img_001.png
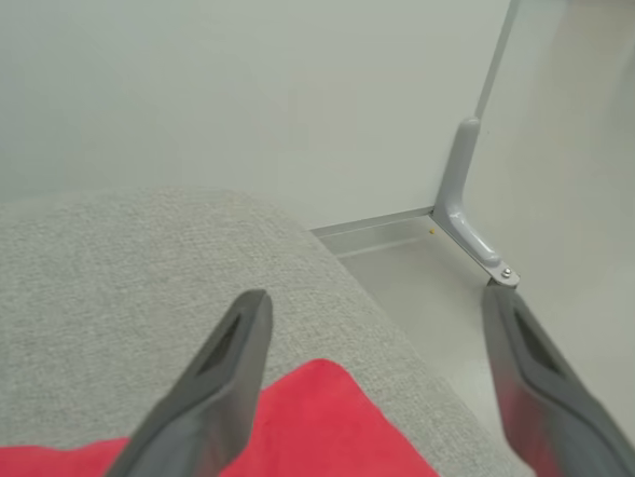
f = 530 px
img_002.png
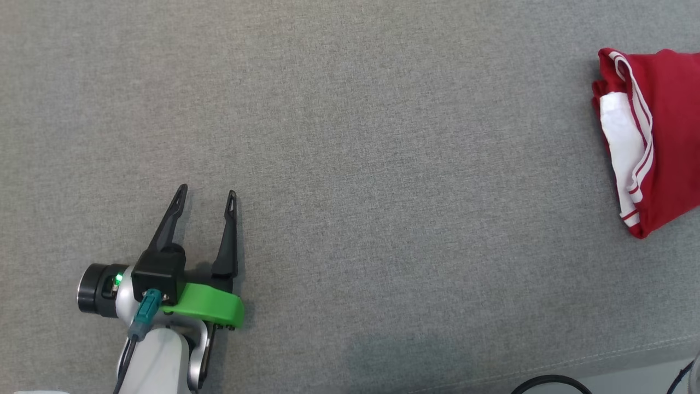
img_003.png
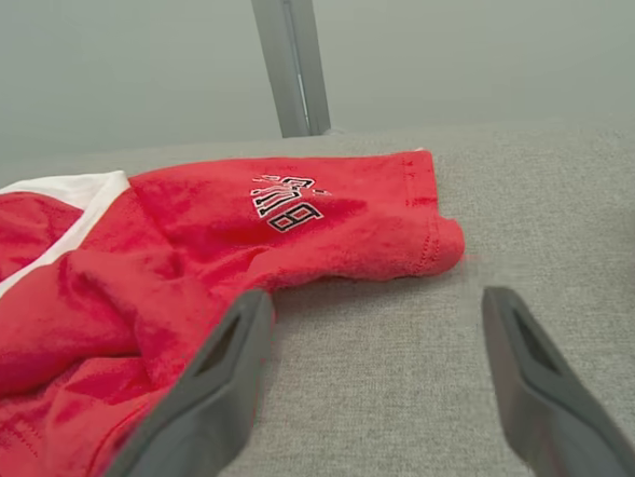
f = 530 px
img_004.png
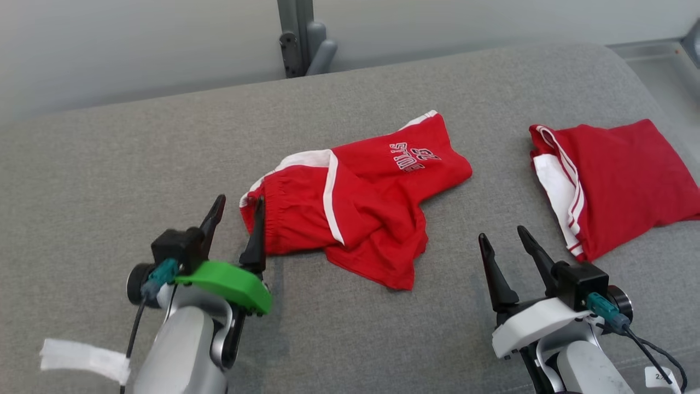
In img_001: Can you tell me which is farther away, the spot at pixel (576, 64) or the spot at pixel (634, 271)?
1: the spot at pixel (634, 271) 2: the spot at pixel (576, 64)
2

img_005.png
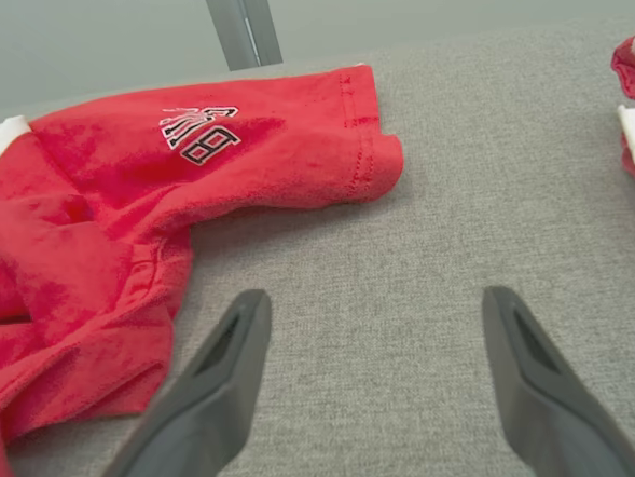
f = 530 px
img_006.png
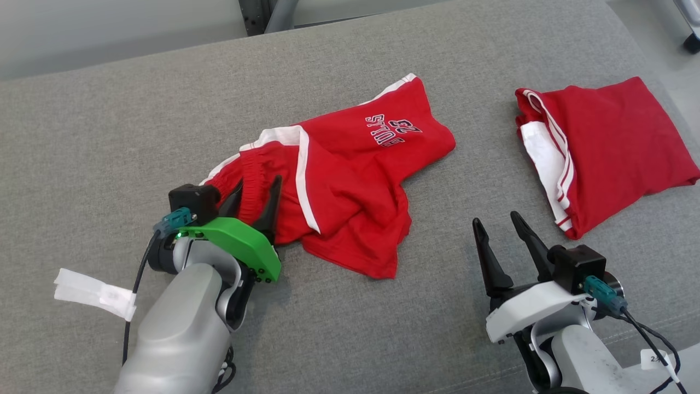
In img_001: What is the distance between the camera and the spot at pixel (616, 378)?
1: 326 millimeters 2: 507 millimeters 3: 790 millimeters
3

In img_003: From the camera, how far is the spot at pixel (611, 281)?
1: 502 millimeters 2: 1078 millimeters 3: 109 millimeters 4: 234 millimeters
4

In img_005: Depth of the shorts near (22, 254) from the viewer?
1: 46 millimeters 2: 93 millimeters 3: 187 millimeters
3

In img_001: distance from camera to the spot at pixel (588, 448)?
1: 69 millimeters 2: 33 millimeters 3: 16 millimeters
1

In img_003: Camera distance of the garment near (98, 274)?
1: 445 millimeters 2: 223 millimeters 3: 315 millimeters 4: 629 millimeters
2

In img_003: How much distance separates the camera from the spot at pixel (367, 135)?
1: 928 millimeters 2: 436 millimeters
2

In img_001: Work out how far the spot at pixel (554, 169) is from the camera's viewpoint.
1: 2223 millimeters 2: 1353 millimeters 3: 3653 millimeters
2

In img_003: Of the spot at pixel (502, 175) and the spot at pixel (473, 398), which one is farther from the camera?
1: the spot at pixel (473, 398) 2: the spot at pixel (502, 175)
2

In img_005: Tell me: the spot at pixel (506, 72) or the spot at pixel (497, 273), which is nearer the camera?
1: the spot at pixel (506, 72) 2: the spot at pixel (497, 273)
2

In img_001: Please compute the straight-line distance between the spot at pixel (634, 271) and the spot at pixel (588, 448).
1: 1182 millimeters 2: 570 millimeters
1

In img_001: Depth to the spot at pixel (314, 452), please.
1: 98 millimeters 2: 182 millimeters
2

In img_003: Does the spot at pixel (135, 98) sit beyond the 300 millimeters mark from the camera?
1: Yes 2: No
1

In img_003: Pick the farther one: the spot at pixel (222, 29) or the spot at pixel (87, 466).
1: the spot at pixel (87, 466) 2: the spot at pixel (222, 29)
2

